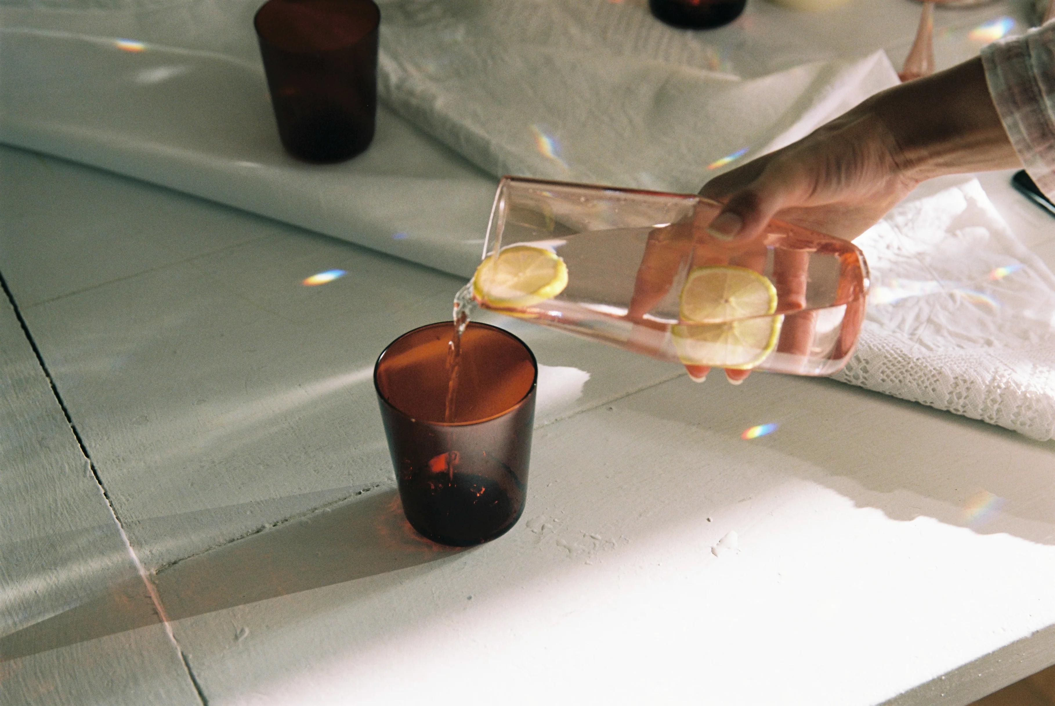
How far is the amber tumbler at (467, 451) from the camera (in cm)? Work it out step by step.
Edge pixels: (452, 324), (453, 546)
Real span: about 12.9 cm
Span in pixels = sqrt((453 - 452)^2 + (546 - 324)^2) = 222 px
Focal length: about 910 px
Depth = focal length * real span / span in pixels = 910 * 12.9 / 222 = 52.9 cm
